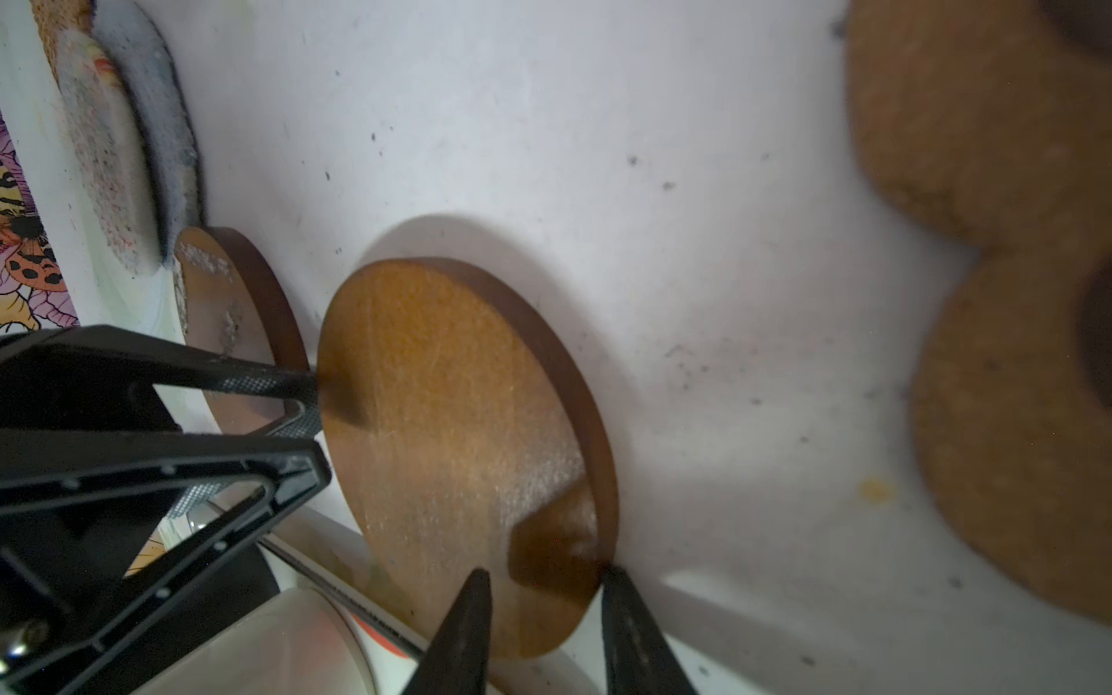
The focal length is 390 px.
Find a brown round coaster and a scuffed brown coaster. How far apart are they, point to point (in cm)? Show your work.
Brown round coaster: at (465, 432), depth ≈ 9.5 cm
Scuffed brown coaster: at (979, 99), depth ≈ 4.1 cm
Gap across the image ≈ 7.7 cm
Depth gap = 9.5 - 4.1 = 5.4 cm
Total distance = sqrt(gap across the image^2 + depth gap^2) = sqrt(7.7^2 + 5.4^2) = 9.4 cm
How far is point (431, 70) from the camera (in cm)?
8.7
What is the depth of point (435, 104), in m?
0.089
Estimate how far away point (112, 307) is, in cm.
34.4
